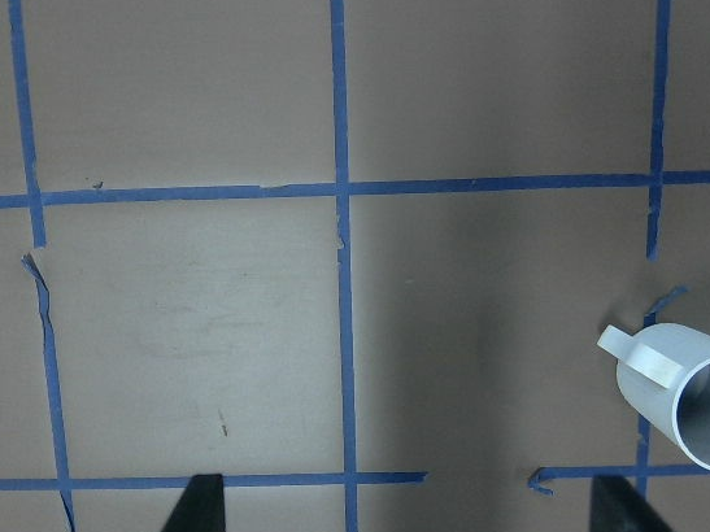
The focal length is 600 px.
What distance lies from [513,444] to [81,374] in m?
0.357

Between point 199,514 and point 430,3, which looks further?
point 430,3

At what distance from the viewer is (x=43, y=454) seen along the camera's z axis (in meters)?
0.499

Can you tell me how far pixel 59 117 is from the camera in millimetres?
459

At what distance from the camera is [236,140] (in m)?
0.459

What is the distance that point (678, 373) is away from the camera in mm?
390

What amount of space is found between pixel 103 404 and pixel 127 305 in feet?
0.284

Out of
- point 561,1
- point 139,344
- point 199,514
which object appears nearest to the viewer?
point 199,514

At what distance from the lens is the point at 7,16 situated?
0.449 m

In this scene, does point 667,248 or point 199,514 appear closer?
point 199,514

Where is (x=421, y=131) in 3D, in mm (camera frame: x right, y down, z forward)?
(50, -102, 456)

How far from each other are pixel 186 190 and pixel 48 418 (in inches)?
8.79

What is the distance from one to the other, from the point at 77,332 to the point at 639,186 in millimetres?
456

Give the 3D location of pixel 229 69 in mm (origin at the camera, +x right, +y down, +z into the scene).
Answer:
(-94, -147, 451)

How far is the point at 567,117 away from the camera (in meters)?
0.452

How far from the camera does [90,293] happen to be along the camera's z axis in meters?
0.479

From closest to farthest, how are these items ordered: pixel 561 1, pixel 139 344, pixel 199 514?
pixel 199 514 < pixel 561 1 < pixel 139 344

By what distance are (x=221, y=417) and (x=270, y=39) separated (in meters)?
0.299

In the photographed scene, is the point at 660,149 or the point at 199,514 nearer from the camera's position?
the point at 199,514

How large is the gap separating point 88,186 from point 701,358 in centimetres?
45.7

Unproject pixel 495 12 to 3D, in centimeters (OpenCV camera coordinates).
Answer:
(10.3, -18.7, 44.2)

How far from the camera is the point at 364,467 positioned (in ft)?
1.628

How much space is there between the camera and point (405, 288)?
473 millimetres
